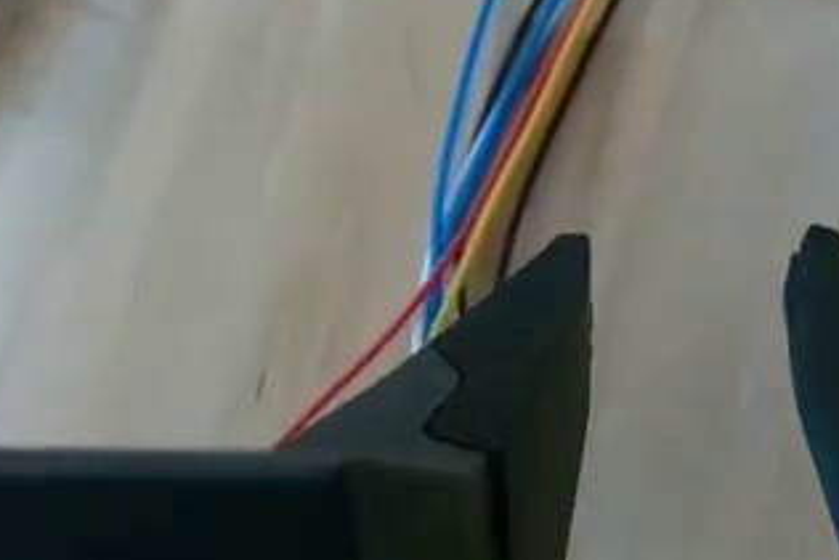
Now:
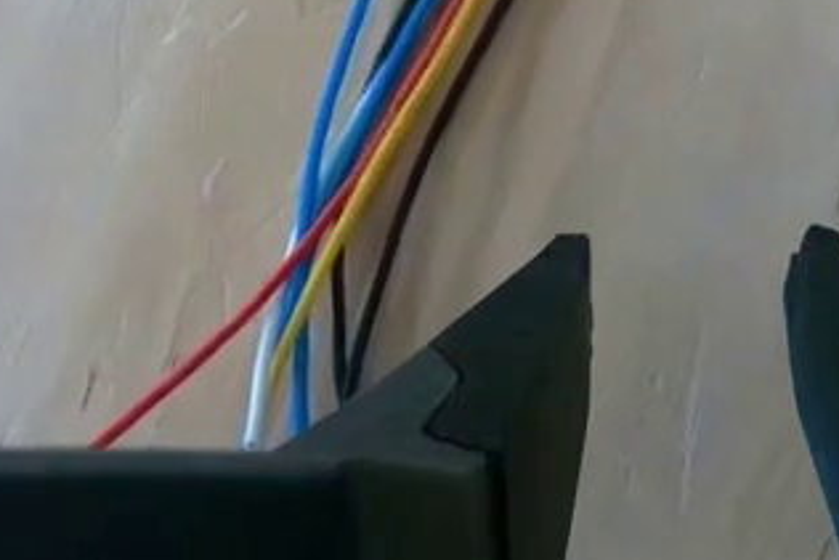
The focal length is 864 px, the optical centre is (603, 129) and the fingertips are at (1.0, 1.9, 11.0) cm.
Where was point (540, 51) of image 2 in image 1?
[612, 111]
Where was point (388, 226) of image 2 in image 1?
[502, 253]
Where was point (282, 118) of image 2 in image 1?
[407, 170]
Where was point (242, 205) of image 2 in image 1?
[380, 242]
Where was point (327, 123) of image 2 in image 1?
[447, 170]
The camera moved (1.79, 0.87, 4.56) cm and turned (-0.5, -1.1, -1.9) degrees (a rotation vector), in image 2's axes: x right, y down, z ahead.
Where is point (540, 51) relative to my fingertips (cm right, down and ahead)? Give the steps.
Same point in image 1: (612, 111)
Lens distortion: small
With the camera's turn undone = (612, 111) rotated by (0.5, 1.1, 1.9) degrees = (629, 104)
Disparity in x = 629 - 540 = 89 px
Pixels from centre = 629 - 603 = 26 px
Depth = (focal length * move right - pixels from centre * move ahead) / disparity = (864 * 1.79 - 26 * 4.56) / 89 = (1546.56 - 118.56) / 89 = 1428 / 89 = 16.0 cm
Right of the camera = (x - centre x) * depth / focal length = (540 - 603) * 16.0 / 864 = -1.2 cm
Down from the camera = (y - centre y) * depth / focal length = (51 - 129) * 16.0 / 864 = -1.4 cm
From the fingertips = (right, down, depth) - fingertips = (-1.2, -1.4, 16.0) - (1.0, 1.9, 11.0) = (-2.2, -3.3, 5.0) cm
Between the fingers? no
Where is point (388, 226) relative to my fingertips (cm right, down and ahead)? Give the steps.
Same point in image 1: (502, 253)
Lens distortion: small
With the camera's turn undone = (502, 253) rotated by (0.5, 1.1, 1.9) degrees = (515, 242)
Disparity in x = 515 - 388 = 127 px
Pixels from centre = 515 - 603 = -88 px
Depth = (focal length * move right - pixels from centre * move ahead) / disparity = (864 * 1.79 - (-88) * 4.56) / 127 = (1546.56 - (-401.28)) / 127 = 1947.84 / 127 = 15.3 cm
Right of the camera = (x - centre x) * depth / focal length = (388 - 603) * 15.3 / 864 = -3.8 cm
Down from the camera = (y - centre y) * depth / focal length = (226 - 129) * 15.3 / 864 = 1.7 cm
From the fingertips = (right, down, depth) - fingertips = (-3.8, 1.7, 15.3) - (1.0, 1.9, 11.0) = (-4.8, -0.2, 4.3) cm
Between the fingers? no
